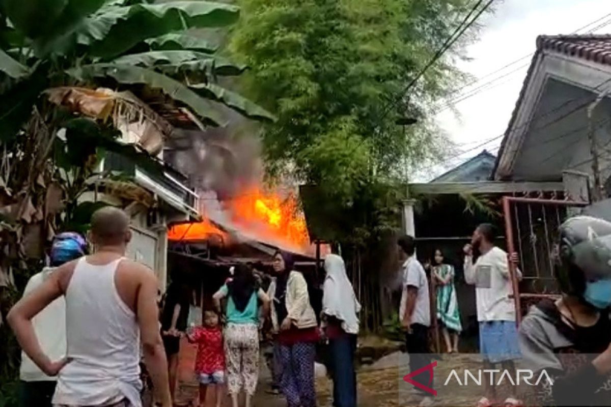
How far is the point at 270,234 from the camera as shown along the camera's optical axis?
18938mm

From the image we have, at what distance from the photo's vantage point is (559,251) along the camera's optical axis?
250 cm

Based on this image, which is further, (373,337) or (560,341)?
(373,337)

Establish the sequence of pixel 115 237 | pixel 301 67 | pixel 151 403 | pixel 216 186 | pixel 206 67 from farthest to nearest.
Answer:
1. pixel 216 186
2. pixel 301 67
3. pixel 206 67
4. pixel 151 403
5. pixel 115 237

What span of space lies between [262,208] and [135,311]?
610 inches

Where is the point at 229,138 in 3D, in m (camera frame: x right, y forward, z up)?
(-1.54, 15.33, 1.33)

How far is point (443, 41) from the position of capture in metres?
11.7

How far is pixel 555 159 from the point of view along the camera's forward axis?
11.1 m

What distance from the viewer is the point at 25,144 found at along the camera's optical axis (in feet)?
22.4

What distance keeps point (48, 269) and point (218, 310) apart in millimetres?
3571

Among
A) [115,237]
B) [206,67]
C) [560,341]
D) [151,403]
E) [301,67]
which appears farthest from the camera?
[301,67]

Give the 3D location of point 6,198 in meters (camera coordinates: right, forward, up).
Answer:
(-2.52, 6.34, 0.04)

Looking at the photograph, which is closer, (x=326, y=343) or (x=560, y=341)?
(x=560, y=341)

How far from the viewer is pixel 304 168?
35.8 feet

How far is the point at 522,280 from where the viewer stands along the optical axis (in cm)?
752

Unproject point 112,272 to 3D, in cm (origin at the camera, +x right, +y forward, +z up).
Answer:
(-83, 323, -30)

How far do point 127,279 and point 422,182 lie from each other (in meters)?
8.68

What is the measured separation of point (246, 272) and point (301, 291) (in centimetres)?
65

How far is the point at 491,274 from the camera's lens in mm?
6031

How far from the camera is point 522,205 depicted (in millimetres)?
7547

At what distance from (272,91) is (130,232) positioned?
752 centimetres

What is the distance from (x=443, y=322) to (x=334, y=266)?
297 centimetres

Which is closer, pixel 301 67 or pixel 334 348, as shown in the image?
pixel 334 348
